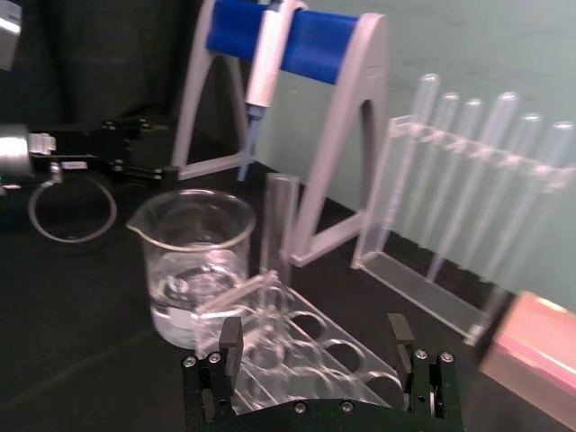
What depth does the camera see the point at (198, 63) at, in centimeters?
52.8 centimeters, roughly.
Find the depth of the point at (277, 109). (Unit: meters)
Looks like 1.005 meters.
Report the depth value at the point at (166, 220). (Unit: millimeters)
Estimated at 315 millimeters.
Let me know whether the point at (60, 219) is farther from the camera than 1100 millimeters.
no
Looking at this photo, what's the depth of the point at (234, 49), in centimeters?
48.2 centimeters or so.
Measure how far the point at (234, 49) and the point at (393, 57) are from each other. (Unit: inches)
Approximately 15.9 inches.
